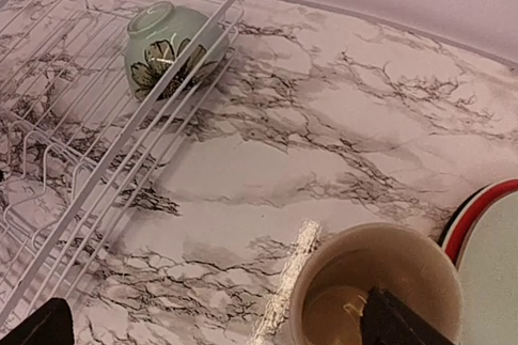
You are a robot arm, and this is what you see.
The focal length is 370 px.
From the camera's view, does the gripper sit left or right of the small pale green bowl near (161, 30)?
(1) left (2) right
2
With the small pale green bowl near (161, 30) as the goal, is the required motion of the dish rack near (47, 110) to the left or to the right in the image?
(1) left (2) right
2
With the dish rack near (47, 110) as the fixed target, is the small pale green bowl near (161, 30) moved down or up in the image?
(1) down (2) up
1
